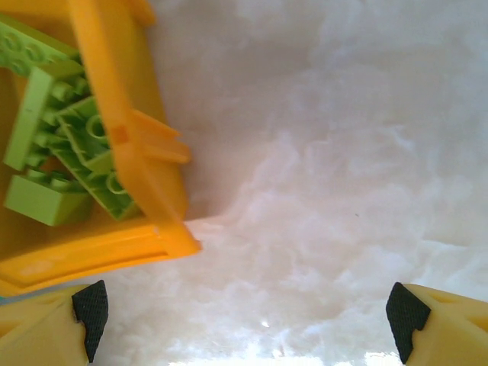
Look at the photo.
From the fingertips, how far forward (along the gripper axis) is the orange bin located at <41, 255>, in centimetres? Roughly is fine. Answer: 5cm
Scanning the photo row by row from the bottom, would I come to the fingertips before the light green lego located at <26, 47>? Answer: yes
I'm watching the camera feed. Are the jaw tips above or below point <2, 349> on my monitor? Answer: above
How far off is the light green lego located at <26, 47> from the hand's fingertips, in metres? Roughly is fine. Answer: 0.19m
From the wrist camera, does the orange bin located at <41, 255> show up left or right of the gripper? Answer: left
